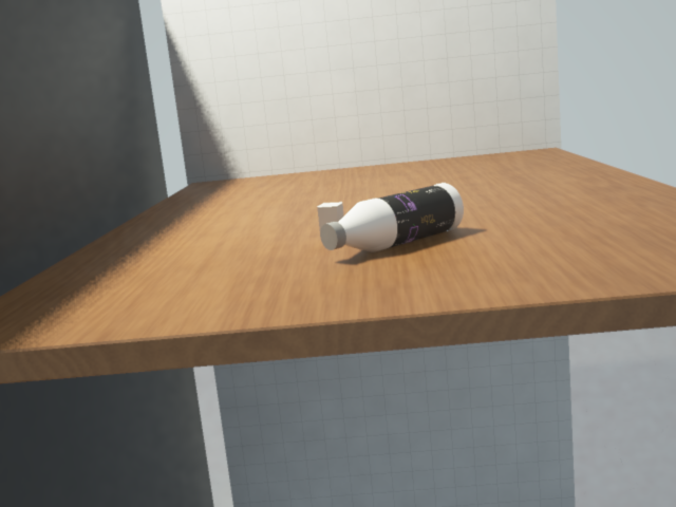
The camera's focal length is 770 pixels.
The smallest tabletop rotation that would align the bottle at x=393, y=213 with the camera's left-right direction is 40 deg.
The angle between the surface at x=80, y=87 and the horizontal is 90 deg.
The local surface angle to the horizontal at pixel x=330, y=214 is 90 deg.
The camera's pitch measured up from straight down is 78 deg.
